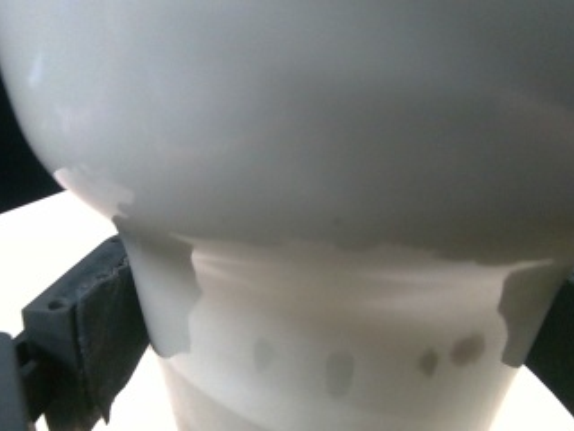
Distance of the tumbler @ [329, 180] from the lens? Give it in centimeters. Tell me briefly.
=> Relative to the camera, the tumbler @ [329, 180] sits at a depth of 4.3 centimeters.
Work out how far the point at [418, 322] is from the camera's viewpoint. Give it in centimeters. Tell me briefly.
=> From the viewpoint of this photo, the point at [418, 322] is 5.5 centimeters away.
Checking: how far is the point at [103, 266] from my camera right now? Give it in centimeters. Tell me briefly.
=> The z-distance from the camera to the point at [103, 266] is 7.6 centimeters.
What's the range from the camera to the point at [404, 388]? Give it in centimeters. Tell me briefly.
=> From the viewpoint of this photo, the point at [404, 388] is 6.2 centimeters away.
Less than 10 centimeters from the camera: is that where the point at [307, 198] is?
=> yes
In this picture, how far from the camera is the point at [259, 209]? Give it in centimeters. Tell me briefly.
=> The point at [259, 209] lies at roughly 4.5 centimeters from the camera.
